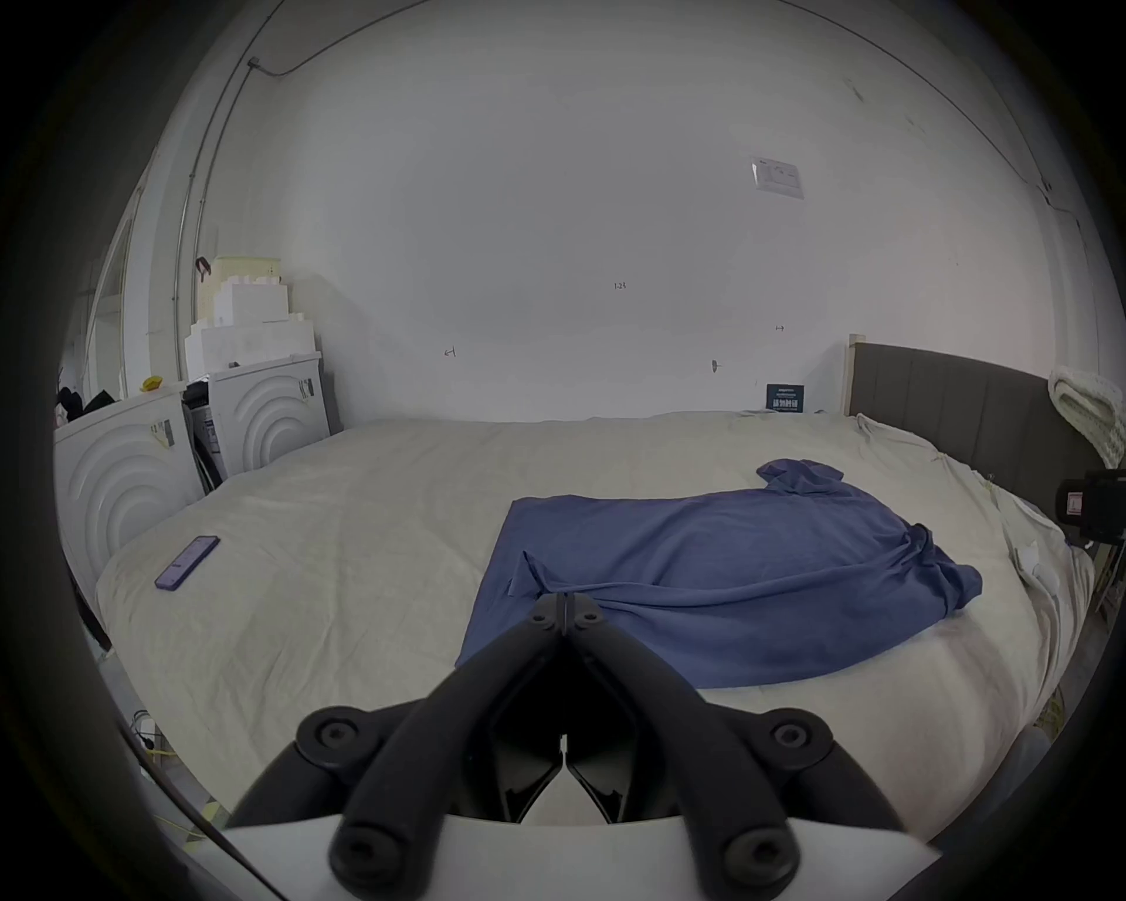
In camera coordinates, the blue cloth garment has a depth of 12.3 inches.
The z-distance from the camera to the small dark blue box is 43.5 inches.
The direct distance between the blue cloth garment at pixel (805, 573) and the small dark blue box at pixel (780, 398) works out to 40.4 inches.
